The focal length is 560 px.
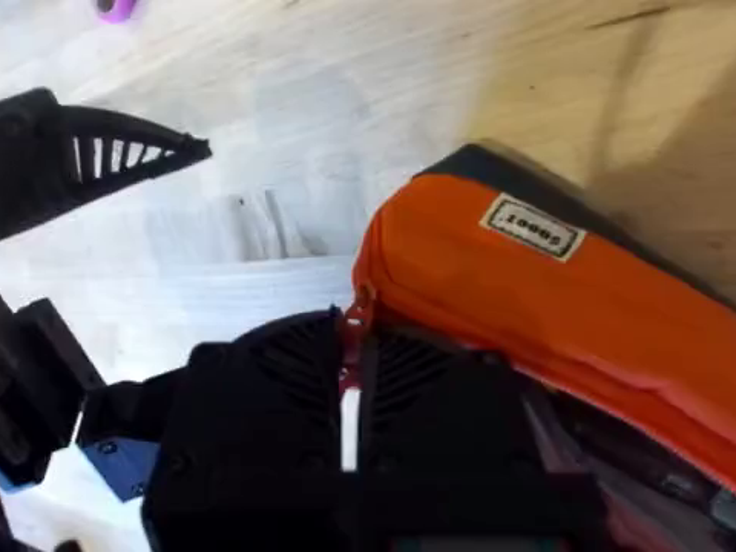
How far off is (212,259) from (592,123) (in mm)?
265

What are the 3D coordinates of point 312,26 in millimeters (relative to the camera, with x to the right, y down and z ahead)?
(-31, -137, 305)

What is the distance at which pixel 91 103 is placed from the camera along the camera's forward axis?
0.421 meters

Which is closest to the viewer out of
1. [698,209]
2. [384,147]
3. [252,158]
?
[698,209]

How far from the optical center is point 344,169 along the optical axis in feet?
1.052

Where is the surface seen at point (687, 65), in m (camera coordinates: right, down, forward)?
(0.126, -0.083, 0.225)

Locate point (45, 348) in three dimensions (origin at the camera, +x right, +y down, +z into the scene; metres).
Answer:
(-0.142, 0.032, 0.242)

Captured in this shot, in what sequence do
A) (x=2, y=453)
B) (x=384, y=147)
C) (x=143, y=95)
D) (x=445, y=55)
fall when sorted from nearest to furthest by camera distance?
1. (x=2, y=453)
2. (x=445, y=55)
3. (x=384, y=147)
4. (x=143, y=95)

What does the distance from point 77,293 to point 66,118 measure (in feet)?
1.213

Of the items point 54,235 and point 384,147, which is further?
point 54,235

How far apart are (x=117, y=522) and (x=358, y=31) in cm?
56.1

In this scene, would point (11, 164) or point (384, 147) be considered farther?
point (384, 147)

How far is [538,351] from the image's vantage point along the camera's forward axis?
0.212 meters

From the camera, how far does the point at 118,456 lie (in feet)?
0.796

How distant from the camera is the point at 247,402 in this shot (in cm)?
12.6

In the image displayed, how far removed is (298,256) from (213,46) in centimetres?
14.2

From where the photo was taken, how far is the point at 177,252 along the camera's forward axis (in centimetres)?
41.7

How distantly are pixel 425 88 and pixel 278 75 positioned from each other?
3.74 inches

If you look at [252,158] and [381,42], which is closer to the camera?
[381,42]

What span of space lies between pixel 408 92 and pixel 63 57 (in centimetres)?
29.9

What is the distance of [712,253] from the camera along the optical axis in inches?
9.44

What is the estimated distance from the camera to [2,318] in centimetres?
21.7

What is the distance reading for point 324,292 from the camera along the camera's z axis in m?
0.354
